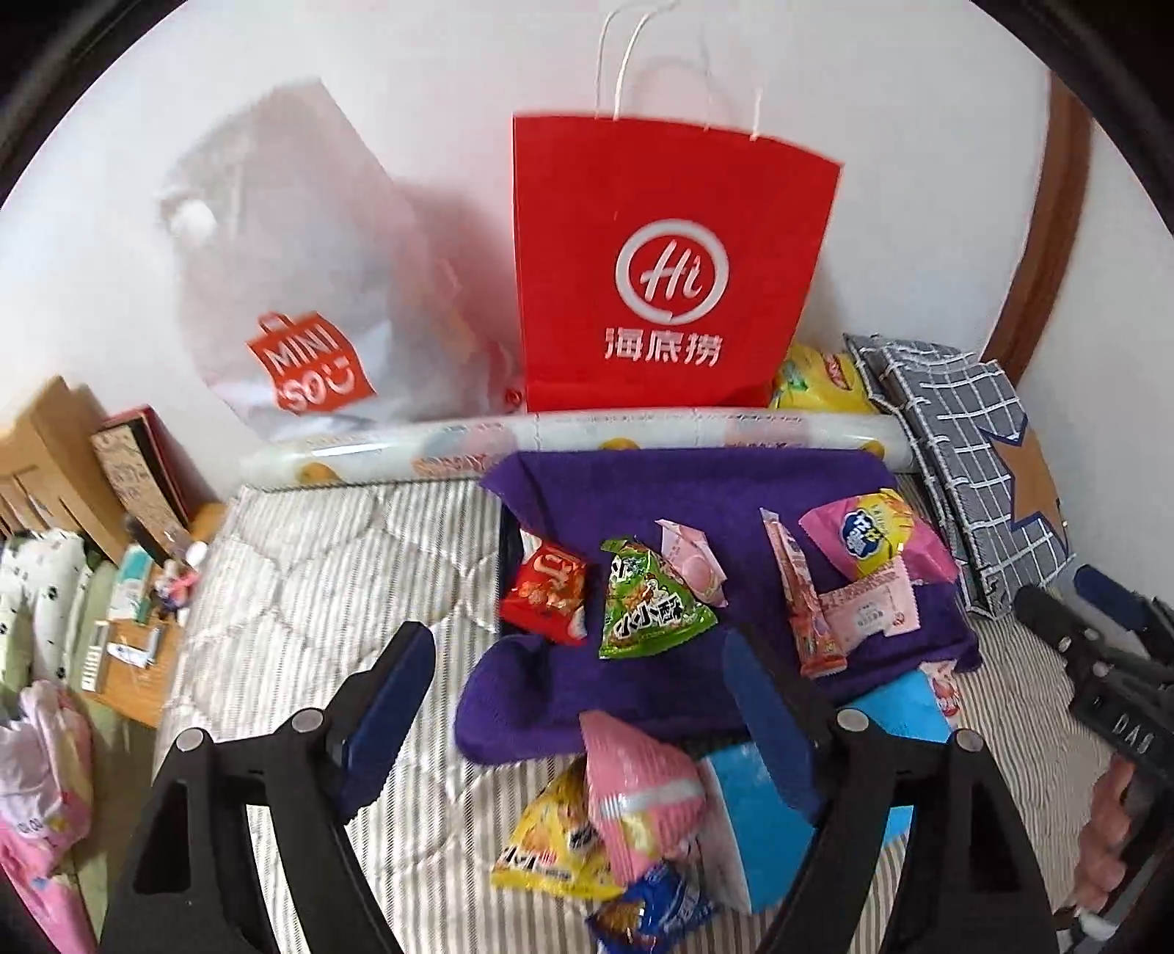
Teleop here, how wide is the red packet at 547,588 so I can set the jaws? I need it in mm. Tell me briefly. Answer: The red packet at 547,588 has a width of 47 millimeters.
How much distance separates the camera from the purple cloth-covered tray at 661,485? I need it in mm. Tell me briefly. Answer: The purple cloth-covered tray at 661,485 appears at a camera distance of 347 millimeters.
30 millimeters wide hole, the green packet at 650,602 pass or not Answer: No
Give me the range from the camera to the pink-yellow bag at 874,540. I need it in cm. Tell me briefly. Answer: Relative to the camera, the pink-yellow bag at 874,540 sits at a depth of 27.2 centimeters.
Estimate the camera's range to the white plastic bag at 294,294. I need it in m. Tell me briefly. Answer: The distance from the camera to the white plastic bag at 294,294 is 0.231 meters.
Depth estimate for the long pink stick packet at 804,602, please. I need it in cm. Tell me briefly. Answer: Along the camera's viewing axis, the long pink stick packet at 804,602 is 26.5 centimeters out.
